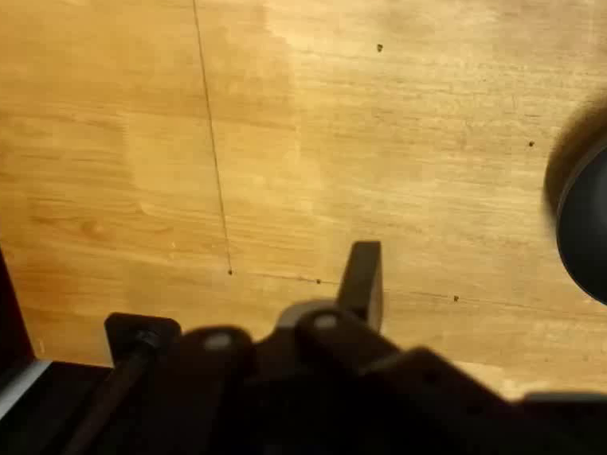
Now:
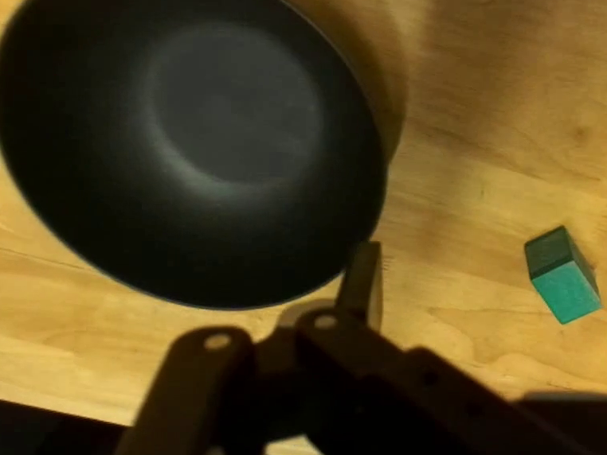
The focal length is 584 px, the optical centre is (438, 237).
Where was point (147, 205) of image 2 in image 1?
[597, 256]
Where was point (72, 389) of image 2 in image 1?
hidden
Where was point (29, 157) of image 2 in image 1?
[558, 238]
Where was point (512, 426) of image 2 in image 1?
on the gripper
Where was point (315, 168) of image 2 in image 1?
out of view
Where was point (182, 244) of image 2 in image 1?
out of view
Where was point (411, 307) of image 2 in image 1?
out of view
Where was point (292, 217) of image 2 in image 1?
out of view
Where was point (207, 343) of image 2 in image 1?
on the gripper
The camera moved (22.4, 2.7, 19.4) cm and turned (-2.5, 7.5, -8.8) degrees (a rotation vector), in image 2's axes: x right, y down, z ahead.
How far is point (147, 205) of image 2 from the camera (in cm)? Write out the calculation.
In image 1: (597, 256)
Lens distortion: small
Without the rotation = (597, 256) rotated by (2.5, -7.5, 8.8) degrees = (515, 248)
Disparity in x = 515 - 147 = 368 px
Pixels from centre = 515 - 438 = 77 px
Depth = (focal length · move right - pixels from centre · move ahead) / disparity = (584 · 22.4 - 77 · 19.4) / 368 = (13081.6 - 1493.8) / 368 = 11587.8 / 368 = 31.5 cm
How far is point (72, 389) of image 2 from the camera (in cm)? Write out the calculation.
In image 1: hidden, so can't triangulate
Depth ≈ 42.4 cm
